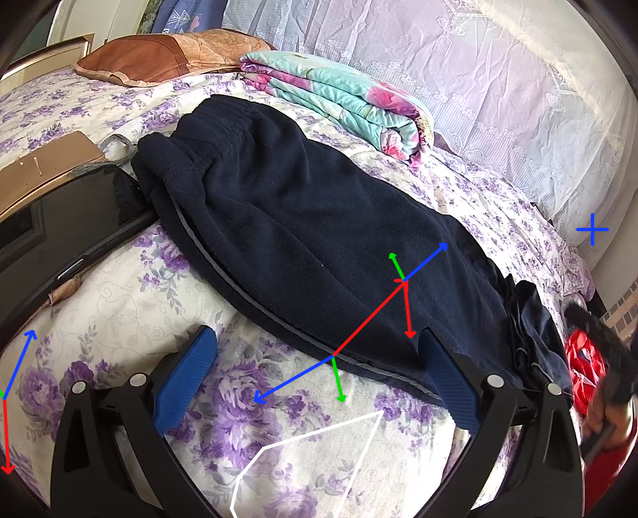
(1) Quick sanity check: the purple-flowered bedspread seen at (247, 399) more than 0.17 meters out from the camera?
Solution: No
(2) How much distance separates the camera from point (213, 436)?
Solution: About 0.065 meters from the camera.
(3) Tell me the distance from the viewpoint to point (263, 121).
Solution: Roughly 0.157 meters.
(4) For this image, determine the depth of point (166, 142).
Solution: Its depth is about 0.109 meters.
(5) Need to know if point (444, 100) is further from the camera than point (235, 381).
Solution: Yes
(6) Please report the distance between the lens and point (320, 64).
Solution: I'd estimate 0.383 meters.
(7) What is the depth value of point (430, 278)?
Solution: About 0.163 meters.
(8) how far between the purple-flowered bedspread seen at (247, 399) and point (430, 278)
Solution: About 0.142 meters, straight-line.
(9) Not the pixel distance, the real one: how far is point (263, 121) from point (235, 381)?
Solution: It comes to 0.168 meters.
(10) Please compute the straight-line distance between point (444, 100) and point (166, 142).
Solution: About 0.833 meters.
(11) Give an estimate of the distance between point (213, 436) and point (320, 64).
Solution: 0.567 meters or so.
